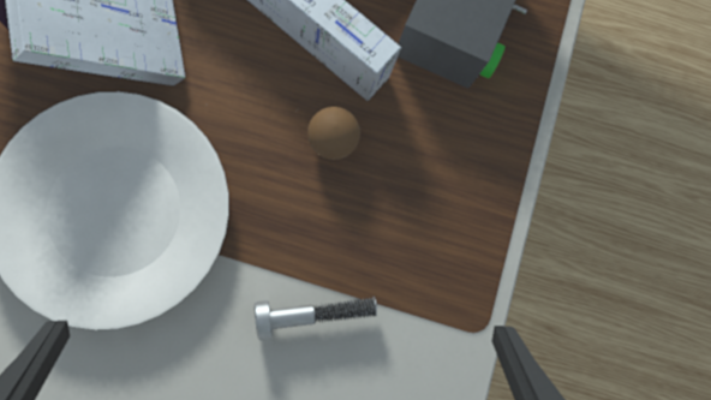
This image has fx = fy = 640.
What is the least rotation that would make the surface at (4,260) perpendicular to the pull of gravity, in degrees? Around 26°.
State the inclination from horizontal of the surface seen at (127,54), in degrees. Around 44°.
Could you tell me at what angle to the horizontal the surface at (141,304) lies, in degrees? Around 27°.
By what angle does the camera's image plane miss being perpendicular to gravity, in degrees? Around 12°.
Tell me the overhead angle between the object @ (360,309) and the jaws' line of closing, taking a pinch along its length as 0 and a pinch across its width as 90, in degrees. Around 8°.
